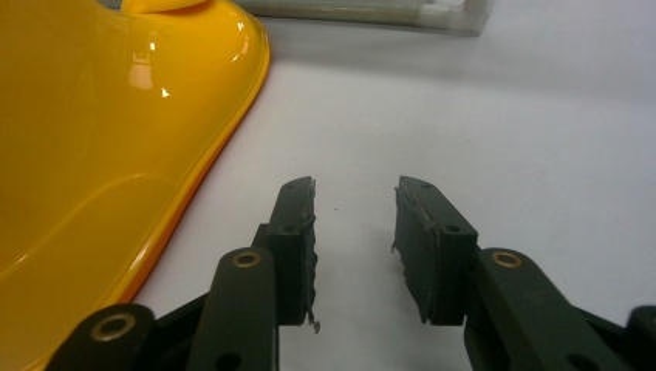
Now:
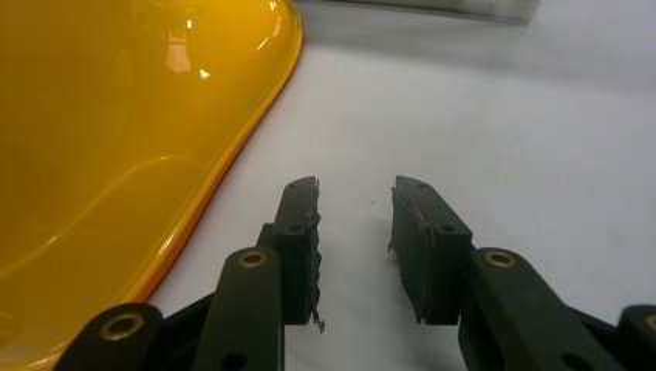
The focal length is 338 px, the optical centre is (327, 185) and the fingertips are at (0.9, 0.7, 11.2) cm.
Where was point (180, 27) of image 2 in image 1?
[143, 49]
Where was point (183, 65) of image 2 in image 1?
[147, 84]
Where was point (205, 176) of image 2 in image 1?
[177, 192]
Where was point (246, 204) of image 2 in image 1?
[220, 217]
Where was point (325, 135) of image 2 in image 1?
[293, 147]
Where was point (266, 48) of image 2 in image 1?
[234, 66]
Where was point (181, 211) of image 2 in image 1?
[155, 226]
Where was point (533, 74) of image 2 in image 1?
[484, 83]
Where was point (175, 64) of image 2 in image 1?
[139, 83]
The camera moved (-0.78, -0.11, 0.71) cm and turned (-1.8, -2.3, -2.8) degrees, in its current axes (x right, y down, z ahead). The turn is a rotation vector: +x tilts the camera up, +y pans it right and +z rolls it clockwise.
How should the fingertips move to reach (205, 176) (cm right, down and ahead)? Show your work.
Same point in image 1: (177, 192)
Lens distortion: small
Without the rotation = (177, 192) rotated by (1.8, 2.3, 2.8) degrees = (193, 174)
Shift in x = 193 - 205 = -12 px
Pixels from centre = 193 - 327 = -134 px
Depth = (focal length * move right - pixels from centre * move ahead) / shift = (338 * (-0.78) - (-134) * 0.71) / (-12) = (-263.64 - (-95.14)) / (-12) = -168.5 / (-12) = 14.0 cm
Right of the camera = (x - centre x) * depth / focal length = (205 - 327) * 14.0 / 338 = -5.1 cm
Down from the camera = (y - centre y) * depth / focal length = (176 - 185) * 14.0 / 338 = -0.4 cm
Offset = (right, down, depth) - fingertips = (-5.1, -0.4, 14.0) - (0.9, 0.7, 11.2) = (-6.0, -1.1, 2.8) cm
Between the fingers? no
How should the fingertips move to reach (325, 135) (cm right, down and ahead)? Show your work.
Same point in image 1: (293, 147)
Lens distortion: small
Without the rotation = (293, 147) rotated by (1.8, 2.3, 2.8) degrees = (309, 135)
Shift in x = 309 - 325 = -16 px
Pixels from centre = 309 - 327 = -18 px
Depth = (focal length * move right - pixels from centre * move ahead) / shift = (338 * (-0.78) - (-18) * 0.71) / (-16) = (-263.64 - (-12.78)) / (-16) = -250.86 / (-16) = 15.7 cm
Right of the camera = (x - centre x) * depth / focal length = (325 - 327) * 15.7 / 338 = -0.1 cm
Down from the camera = (y - centre y) * depth / focal length = (135 - 185) * 15.7 / 338 = -2.3 cm
Offset = (right, down, depth) - fingertips = (-0.1, -2.3, 15.7) - (0.9, 0.7, 11.2) = (-1.0, -3.0, 4.5) cm
Between the fingers? no
